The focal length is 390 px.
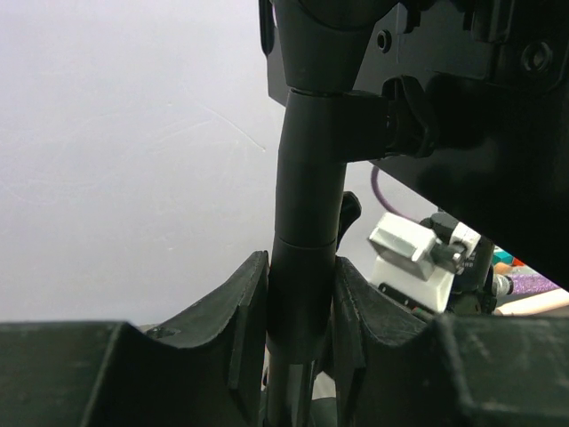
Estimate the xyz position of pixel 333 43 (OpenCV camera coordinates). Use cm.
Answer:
(1.2, -4.1, 9.1)

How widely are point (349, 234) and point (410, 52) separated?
0.663m

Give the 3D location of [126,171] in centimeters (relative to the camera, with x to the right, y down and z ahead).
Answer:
(-24.8, -6.7, 61.8)

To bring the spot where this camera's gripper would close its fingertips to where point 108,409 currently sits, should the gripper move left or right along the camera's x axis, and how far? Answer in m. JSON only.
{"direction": "left", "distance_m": 0.021}

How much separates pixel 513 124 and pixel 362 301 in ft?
0.209

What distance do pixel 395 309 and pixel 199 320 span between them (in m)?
0.044

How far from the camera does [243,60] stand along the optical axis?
1.957 ft

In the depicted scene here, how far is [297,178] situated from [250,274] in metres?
0.033

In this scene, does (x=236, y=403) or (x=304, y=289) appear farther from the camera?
(x=304, y=289)

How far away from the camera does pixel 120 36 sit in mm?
546

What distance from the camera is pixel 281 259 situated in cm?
12.1

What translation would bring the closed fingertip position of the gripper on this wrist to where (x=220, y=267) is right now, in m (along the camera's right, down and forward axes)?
(-0.123, 0.081, 0.573)

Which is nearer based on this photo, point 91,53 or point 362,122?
point 362,122

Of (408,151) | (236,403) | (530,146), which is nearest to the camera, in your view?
(236,403)

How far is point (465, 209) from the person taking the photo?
0.121 metres

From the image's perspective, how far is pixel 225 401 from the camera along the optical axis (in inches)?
2.64

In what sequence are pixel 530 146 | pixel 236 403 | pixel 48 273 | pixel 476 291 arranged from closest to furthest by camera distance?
pixel 236 403, pixel 530 146, pixel 476 291, pixel 48 273

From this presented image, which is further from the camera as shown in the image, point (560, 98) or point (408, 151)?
point (408, 151)

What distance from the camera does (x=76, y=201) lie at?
0.617 metres

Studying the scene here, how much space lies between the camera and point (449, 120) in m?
0.120

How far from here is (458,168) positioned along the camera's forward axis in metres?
0.121

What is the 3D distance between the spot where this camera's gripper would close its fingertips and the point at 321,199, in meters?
0.046

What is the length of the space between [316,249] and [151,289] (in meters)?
0.650

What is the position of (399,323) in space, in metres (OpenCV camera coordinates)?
(0.024, 0.023, 0.078)

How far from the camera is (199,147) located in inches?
24.87

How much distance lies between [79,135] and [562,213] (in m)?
0.626

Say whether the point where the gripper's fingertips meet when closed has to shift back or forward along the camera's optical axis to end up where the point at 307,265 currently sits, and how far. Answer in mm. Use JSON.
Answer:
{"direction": "back", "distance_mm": 31}
